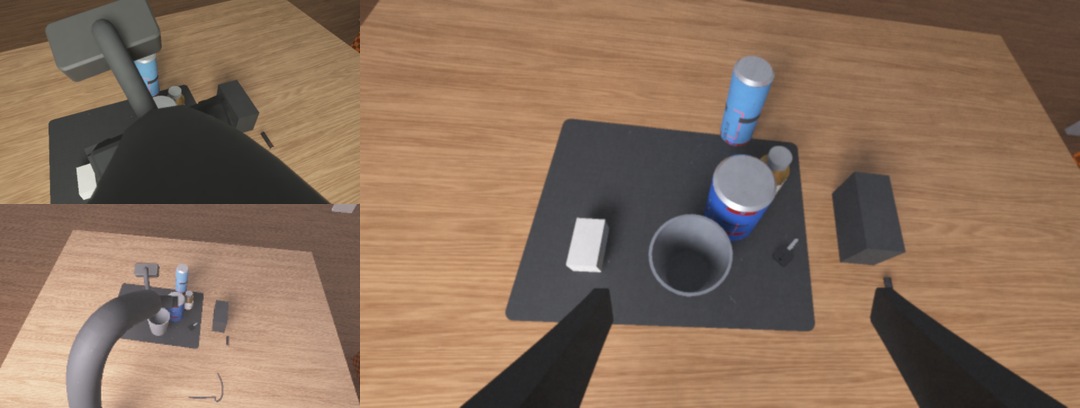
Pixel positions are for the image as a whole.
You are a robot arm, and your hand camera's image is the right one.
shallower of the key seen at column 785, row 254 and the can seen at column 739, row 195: the can
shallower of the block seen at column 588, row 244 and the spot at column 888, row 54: the block seen at column 588, row 244
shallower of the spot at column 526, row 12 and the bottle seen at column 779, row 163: the bottle seen at column 779, row 163
